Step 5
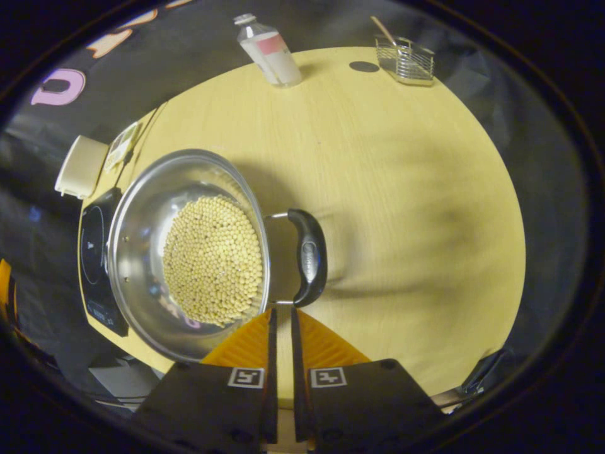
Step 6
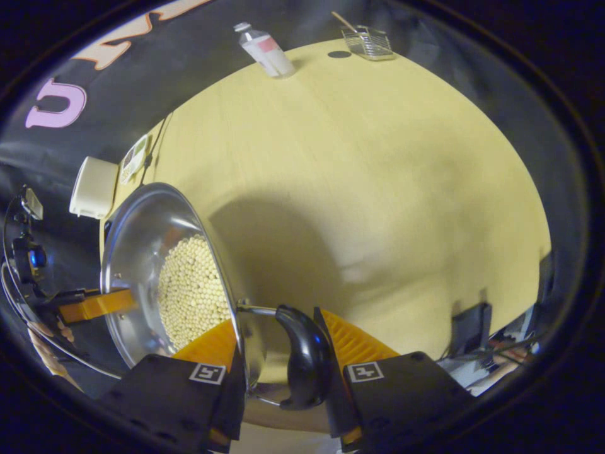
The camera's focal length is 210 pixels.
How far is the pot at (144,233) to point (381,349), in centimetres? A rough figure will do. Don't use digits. twenty-seven centimetres
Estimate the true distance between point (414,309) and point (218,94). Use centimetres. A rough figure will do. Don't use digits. sixty-three centimetres
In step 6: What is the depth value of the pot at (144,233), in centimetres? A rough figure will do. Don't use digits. twenty centimetres
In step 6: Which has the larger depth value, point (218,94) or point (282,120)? point (218,94)
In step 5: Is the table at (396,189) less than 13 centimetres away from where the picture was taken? no
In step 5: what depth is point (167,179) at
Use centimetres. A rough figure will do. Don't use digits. twenty-one centimetres
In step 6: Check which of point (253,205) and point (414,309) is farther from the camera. point (253,205)
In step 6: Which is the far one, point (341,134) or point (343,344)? point (341,134)
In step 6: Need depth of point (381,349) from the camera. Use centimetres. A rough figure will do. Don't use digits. eight centimetres
